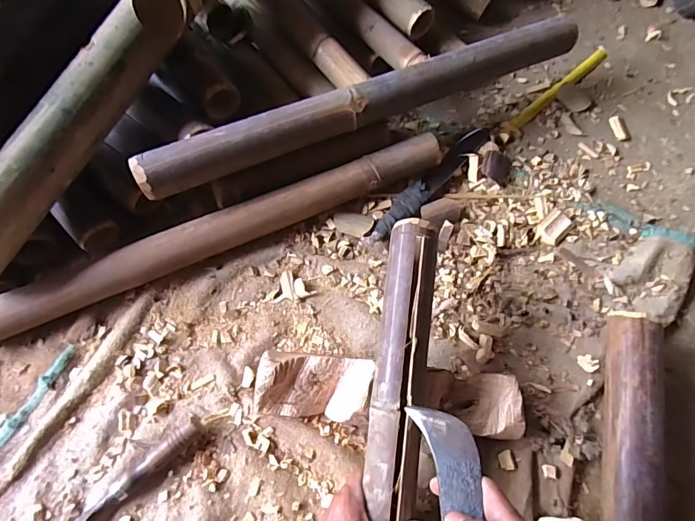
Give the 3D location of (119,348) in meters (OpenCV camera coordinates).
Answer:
(-0.288, 0.112, 0.544)

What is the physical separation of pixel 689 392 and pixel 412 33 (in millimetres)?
628

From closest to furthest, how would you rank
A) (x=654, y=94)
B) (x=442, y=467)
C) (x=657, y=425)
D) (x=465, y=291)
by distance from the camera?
1. (x=442, y=467)
2. (x=657, y=425)
3. (x=465, y=291)
4. (x=654, y=94)

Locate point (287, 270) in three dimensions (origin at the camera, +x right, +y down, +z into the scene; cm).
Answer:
(-8.3, 1.4, 58.9)

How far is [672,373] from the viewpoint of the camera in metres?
0.56

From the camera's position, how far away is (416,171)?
0.62 metres

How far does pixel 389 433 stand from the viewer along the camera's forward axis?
0.43 meters

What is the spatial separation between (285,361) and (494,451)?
0.872 feet

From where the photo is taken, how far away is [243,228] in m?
0.57

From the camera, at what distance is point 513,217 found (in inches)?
24.63

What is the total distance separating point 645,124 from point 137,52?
766 millimetres

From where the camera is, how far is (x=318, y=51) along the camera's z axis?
2.067 ft

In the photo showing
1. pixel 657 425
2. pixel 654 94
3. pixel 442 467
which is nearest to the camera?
pixel 442 467

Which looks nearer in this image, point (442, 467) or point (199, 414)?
point (442, 467)

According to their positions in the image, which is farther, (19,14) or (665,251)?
(665,251)

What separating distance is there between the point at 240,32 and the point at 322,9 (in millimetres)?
143

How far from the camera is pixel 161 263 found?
0.55 meters

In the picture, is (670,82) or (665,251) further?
(670,82)

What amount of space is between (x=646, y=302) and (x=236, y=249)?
56.2 centimetres

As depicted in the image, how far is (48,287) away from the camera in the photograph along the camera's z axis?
0.55m

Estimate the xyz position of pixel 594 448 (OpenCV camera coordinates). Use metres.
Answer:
(0.292, 0.223, 0.509)

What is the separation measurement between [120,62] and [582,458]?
2.332 ft

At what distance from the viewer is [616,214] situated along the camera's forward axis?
63.0 cm
